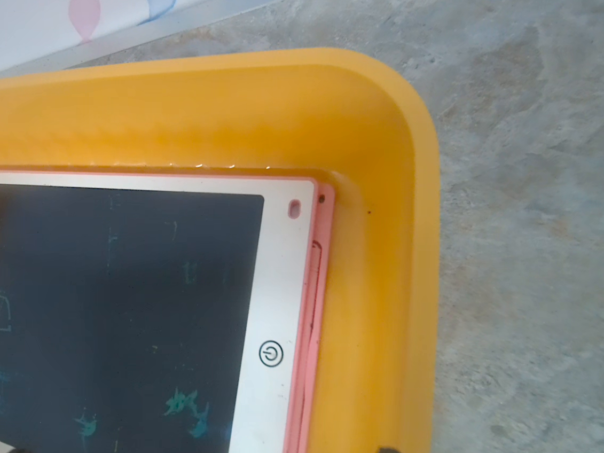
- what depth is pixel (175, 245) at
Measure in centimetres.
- Its depth is about 20.6 cm.
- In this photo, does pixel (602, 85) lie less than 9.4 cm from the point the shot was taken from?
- no
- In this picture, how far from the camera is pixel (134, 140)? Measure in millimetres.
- Its depth is about 210 mm.
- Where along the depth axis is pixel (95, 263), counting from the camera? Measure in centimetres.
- 20.6 cm from the camera.
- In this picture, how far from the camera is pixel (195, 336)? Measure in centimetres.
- About 18.9 cm.
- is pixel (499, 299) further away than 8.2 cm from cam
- yes
